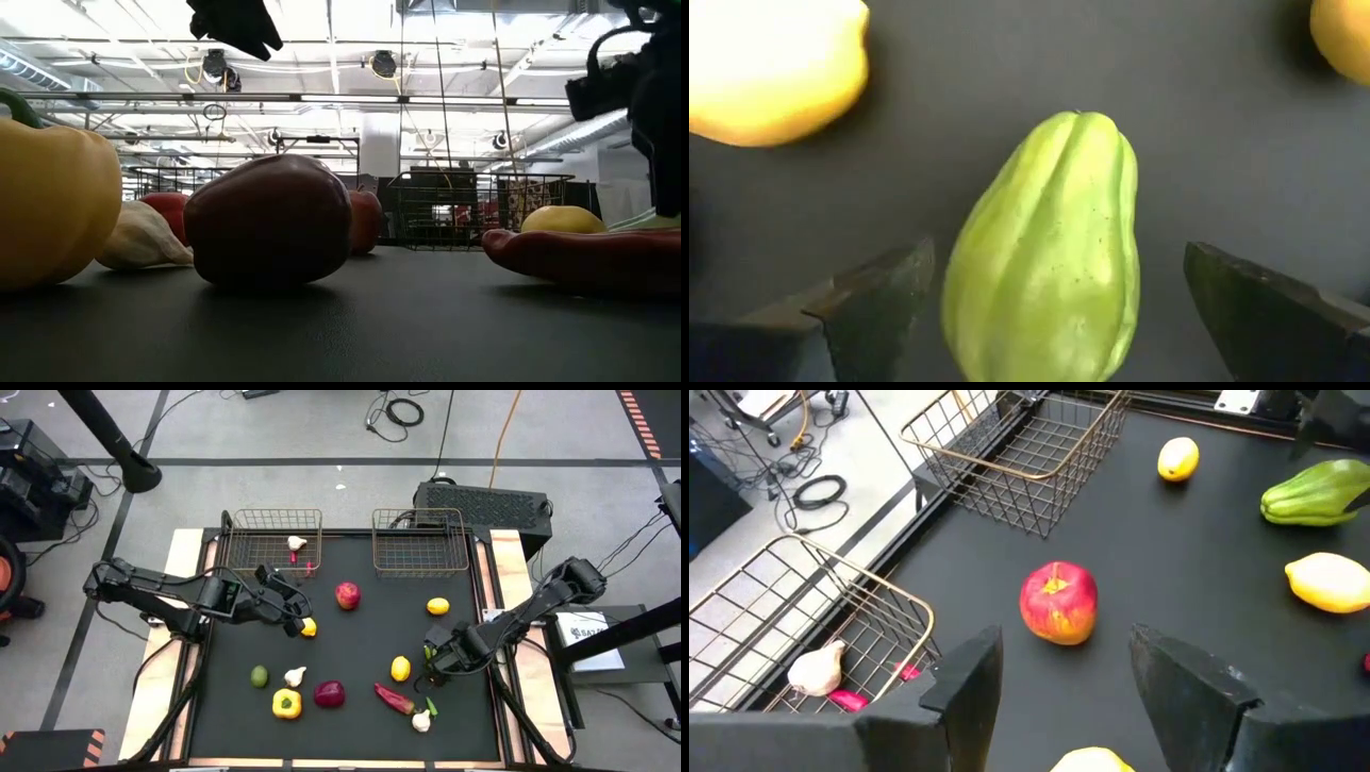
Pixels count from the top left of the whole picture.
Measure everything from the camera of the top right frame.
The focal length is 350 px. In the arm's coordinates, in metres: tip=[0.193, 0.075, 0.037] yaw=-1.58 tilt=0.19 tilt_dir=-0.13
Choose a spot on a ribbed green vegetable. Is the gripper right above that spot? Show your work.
Ribbed green vegetable: at (1051, 255)
Where the gripper would land: (1065, 252)
Error right in the image ≈ -0.005 m
Error up in the image ≈ 0.003 m
Image right, in the arm's axes = (cos(yaw), sin(yaw)) = (cos(-1.58), sin(-1.58)) = (-0.009, -1.000)
Image up, in the arm's axes = (-sin(yaw), cos(yaw)) = (1.000, -0.009)
Move = error right × image right + error up × image up = -0.005 × (-0.009, -1.000) + 0.003 × (1.000, -0.009) = (0.003, 0.005) m
Goal = tip + move = (0.193, 0.075) + (0.003, 0.005) = (0.196, 0.080) m
Distance to move = √(0.003² + 0.005²) = 0.006 m
Lined up (within 0.02 m)? 0.006 < 0.02, so yes
